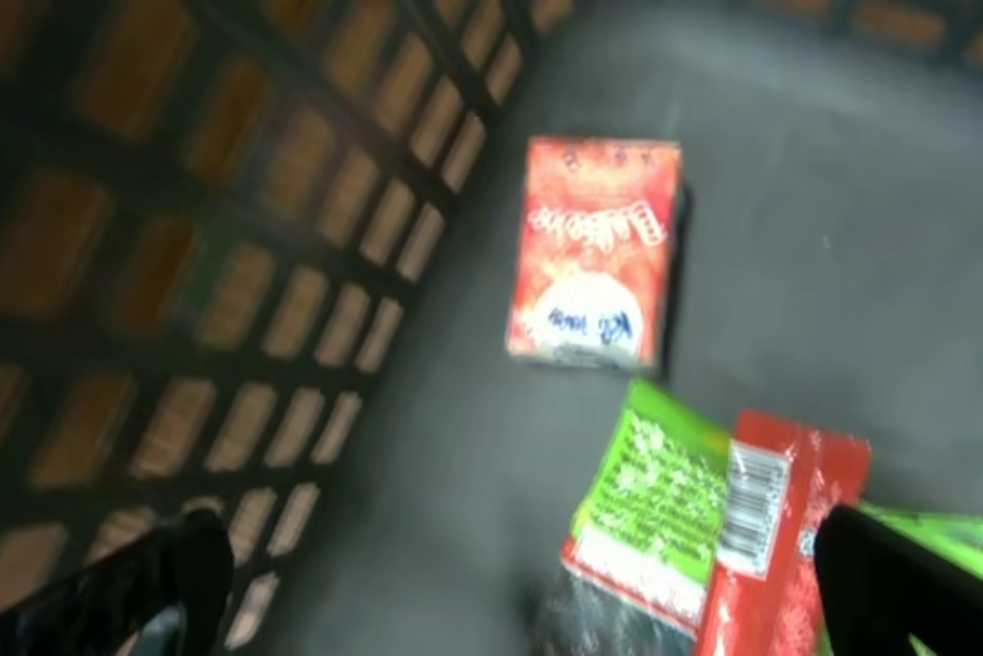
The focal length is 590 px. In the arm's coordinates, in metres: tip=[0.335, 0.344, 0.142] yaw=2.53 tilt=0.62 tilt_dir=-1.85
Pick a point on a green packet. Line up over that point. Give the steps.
Green packet: pixel (647, 520)
Spot straight below the gripper: (596, 466)
Offset right in the image: about 0.018 m
Offset up in the image: about -0.015 m
Image right, in the arm's axes = (cos(yaw), sin(yaw)) = (cos(2.53), sin(2.53)) = (-0.819, 0.574)
Image up, in the arm's axes = (-sin(yaw), cos(yaw)) = (-0.574, -0.819)
Move = offset right * image right + offset up * image up = 0.018 * (-0.819, 0.574) + (-0.015) * (-0.574, -0.819) = (-0.006, 0.023) m
Goal = tip + move = (0.335, 0.344) + (-0.006, 0.023) = (0.329, 0.367) m
Length of the move = sqrt((-0.006)^2 + 0.023^2) = 0.024 m
Lined up before the move (within 0.02 m)? 0.024 >= 0.02, so no
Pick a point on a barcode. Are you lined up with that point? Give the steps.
Barcode: pixel (756, 476)
Spot straight below the gripper: (596, 466)
Offset right in the image: about 0.047 m
Offset up in the image: about 0.002 m
Image right, in the arm's axes = (cos(yaw), sin(yaw)) = (cos(2.53), sin(2.53)) = (-0.819, 0.574)
Image up, in the arm's axes = (-sin(yaw), cos(yaw)) = (-0.574, -0.819)
Move = offset right * image right + offset up * image up = 0.047 * (-0.819, 0.574) + 0.002 * (-0.574, -0.819) = (-0.040, 0.025) m
Goal = tip + move = (0.335, 0.344) + (-0.040, 0.025) = (0.295, 0.369) m
Length of the move = sqrt((-0.040)^2 + 0.025^2) = 0.047 m
Lined up (within 0.02 m)? 0.047 >= 0.02, so no
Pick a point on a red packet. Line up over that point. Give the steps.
Red packet: pixel (603, 181)
Spot straight below the gripper: (596, 466)
Offset right in the image: about 0.005 m
Offset up in the image: about 0.096 m
Image right, in the arm's axes = (cos(yaw), sin(yaw)) = (cos(2.53), sin(2.53)) = (-0.819, 0.574)
Image up, in the arm's axes = (-sin(yaw), cos(yaw)) = (-0.574, -0.819)
Move = offset right * image right + offset up * image up = 0.005 * (-0.819, 0.574) + 0.096 * (-0.574, -0.819) = (-0.059, -0.076) m
Goal = tip + move = (0.335, 0.344) + (-0.059, -0.076) = (0.276, 0.268) m
Length of the move = sqrt((-0.059)^2 + (-0.076)^2) = 0.096 m
Lined up before the move (within 0.02 m)? 0.096 >= 0.02, so no
